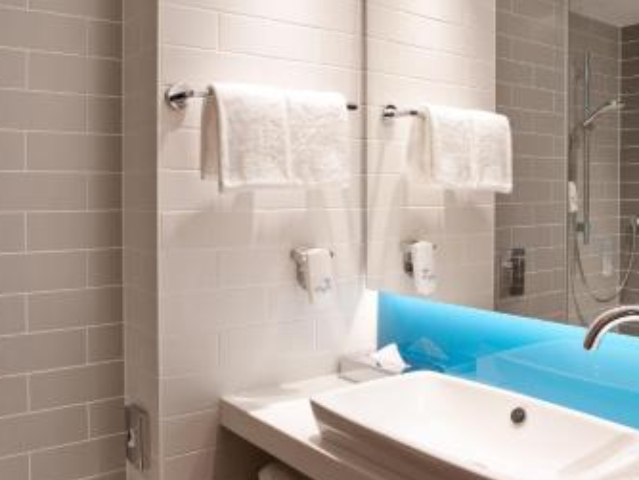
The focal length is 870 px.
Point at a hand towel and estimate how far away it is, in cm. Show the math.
Location: (245, 138)
Opposite edges: (236, 85), (255, 186)
Span in pixels = √((255 − 236)² + (186 − 85)²) = 103 px
Real span ≈ 25.2 cm
Distance = focal length × real span ÷ span in pixels = 870 × 25.2 ÷ 103 = 212.9 cm
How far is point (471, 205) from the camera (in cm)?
228.4
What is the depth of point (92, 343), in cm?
230.4
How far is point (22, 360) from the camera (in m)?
2.21
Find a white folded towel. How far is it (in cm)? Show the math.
Location: (274, 138)
Opposite edges: (201, 134), (349, 140)
Span in pixels = √((349 − 201)² + (140 − 134)²) = 148 px
Real span ≈ 36.7 cm
Distance = focal length × real span ÷ span in pixels = 870 × 36.7 ÷ 148 = 215.7 cm
